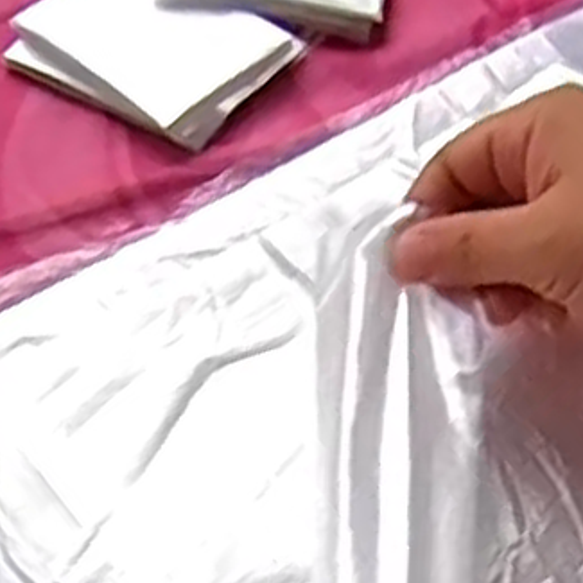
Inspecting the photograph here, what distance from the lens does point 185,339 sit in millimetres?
386

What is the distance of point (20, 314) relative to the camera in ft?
1.292

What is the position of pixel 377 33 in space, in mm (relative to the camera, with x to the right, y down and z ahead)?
(31, -94, 464)

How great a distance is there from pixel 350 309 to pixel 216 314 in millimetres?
57

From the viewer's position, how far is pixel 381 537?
30.9 cm

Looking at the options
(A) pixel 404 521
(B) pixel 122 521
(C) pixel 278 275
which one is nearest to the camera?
(A) pixel 404 521

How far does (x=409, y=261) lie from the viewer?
1.167ft

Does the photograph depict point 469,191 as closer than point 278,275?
Yes

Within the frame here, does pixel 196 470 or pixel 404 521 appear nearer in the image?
pixel 404 521

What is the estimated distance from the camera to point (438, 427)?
33.2 cm

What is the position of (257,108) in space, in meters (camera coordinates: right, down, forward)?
(-0.012, -0.064, 0.449)

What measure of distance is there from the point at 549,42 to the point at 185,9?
132 millimetres

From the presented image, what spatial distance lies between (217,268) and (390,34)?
122 millimetres

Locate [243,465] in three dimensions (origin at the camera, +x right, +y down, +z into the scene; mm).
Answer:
(-14, 51, 362)

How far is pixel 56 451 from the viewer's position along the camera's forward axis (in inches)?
14.35

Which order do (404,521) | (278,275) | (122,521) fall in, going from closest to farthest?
1. (404,521)
2. (122,521)
3. (278,275)

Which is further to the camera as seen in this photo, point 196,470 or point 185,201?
point 185,201

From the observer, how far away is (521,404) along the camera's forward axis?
37.1 cm

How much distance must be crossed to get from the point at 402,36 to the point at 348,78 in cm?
2.8

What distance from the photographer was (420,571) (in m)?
0.305

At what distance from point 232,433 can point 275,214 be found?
0.275ft

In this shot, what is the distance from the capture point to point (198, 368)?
38.0cm

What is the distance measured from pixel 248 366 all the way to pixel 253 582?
71 mm
